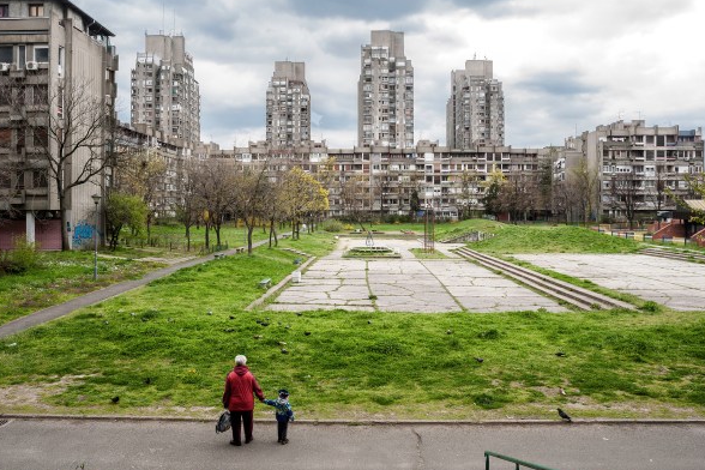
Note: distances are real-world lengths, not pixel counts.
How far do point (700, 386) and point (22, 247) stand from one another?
25952mm

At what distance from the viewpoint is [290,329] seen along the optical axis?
1482cm

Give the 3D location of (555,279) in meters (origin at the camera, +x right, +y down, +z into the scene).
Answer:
(10.08, 2.21, 26.63)

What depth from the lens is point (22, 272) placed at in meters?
24.1

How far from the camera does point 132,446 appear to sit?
8.38m

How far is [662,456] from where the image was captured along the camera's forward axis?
811 centimetres

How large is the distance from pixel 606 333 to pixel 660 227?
5662 cm

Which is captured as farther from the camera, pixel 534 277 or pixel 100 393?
pixel 534 277

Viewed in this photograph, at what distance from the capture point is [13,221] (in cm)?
3934

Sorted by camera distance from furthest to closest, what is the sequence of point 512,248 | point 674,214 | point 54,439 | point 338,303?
1. point 674,214
2. point 512,248
3. point 338,303
4. point 54,439

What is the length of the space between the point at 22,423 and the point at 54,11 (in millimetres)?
37817

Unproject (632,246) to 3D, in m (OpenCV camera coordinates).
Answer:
(25.18, 0.99, 48.13)

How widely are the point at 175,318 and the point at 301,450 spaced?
29.8 feet

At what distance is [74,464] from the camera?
7756mm

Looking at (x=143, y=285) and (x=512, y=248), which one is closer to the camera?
(x=143, y=285)

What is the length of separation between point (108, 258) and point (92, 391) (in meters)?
24.5

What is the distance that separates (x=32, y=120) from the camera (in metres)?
36.8

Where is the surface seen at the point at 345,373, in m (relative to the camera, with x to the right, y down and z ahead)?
(-0.14, 2.99, 11.77)

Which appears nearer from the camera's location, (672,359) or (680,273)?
(672,359)

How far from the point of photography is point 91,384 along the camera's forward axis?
11172mm

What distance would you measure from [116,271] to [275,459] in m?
23.3

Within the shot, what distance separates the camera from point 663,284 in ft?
85.7

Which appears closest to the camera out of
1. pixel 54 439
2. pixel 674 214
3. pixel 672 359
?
pixel 54 439
